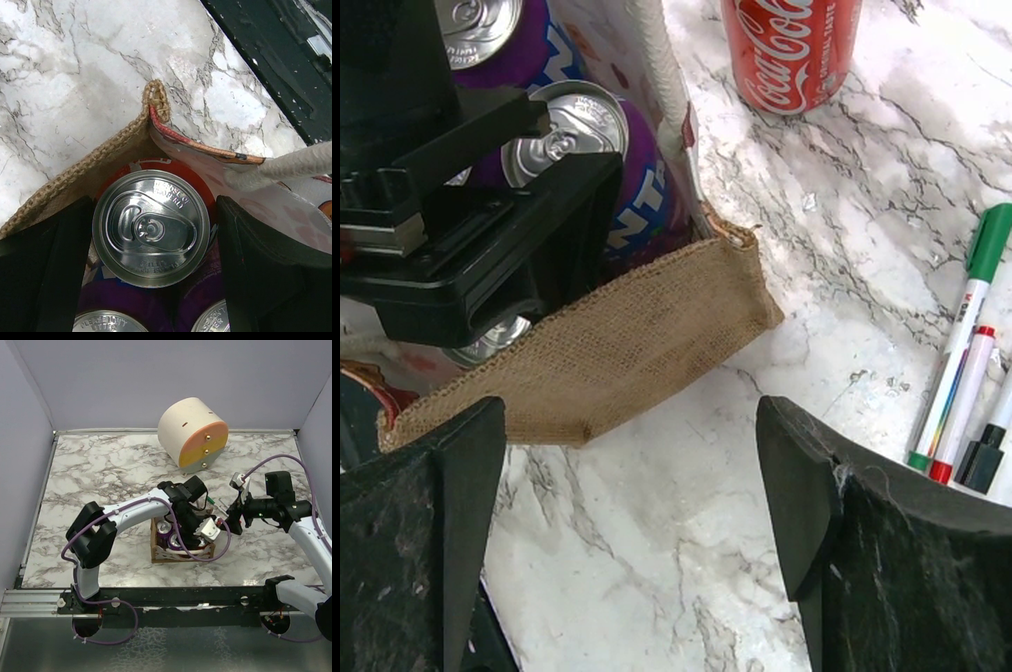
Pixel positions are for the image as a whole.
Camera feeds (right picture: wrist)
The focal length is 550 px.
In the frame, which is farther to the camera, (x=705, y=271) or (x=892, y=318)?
(x=892, y=318)

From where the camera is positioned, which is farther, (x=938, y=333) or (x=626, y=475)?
(x=626, y=475)

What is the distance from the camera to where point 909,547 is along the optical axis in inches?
2.57

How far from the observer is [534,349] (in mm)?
174

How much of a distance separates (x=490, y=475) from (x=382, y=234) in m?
0.060

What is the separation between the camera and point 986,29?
302 mm

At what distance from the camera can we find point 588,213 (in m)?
0.177

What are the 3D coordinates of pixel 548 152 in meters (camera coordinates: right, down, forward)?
(-0.051, -0.073, 0.216)

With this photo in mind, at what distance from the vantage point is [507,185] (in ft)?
0.733

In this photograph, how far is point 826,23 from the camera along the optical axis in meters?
0.239

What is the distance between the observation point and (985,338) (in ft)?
0.905

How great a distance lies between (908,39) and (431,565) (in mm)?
344

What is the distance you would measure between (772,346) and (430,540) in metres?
0.233

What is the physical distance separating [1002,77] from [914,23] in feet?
0.186

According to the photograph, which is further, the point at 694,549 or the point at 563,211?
the point at 694,549

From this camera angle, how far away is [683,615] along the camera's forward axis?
29.7cm

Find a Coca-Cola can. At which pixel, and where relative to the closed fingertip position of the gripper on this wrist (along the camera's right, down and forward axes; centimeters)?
(791,47), offset (6.5, -14.9, 10.2)

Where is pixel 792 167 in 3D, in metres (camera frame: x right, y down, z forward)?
(0.066, -0.095, 0.314)
